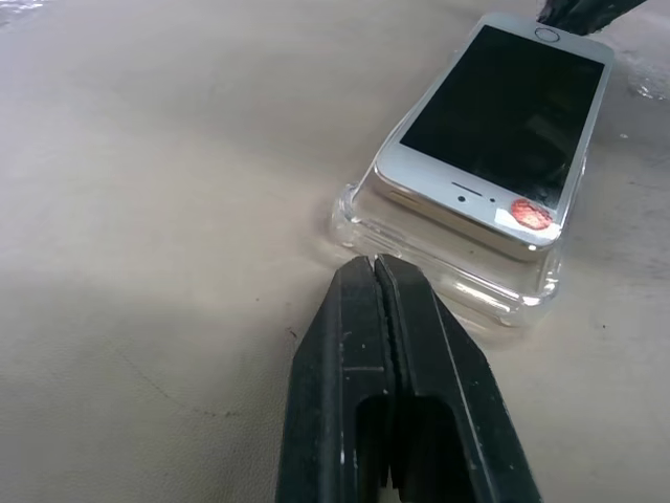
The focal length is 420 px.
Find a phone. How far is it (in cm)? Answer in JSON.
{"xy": [485, 157], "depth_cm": 12.1}
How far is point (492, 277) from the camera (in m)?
0.104
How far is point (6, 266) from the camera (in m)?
0.097
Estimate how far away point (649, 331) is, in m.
0.103
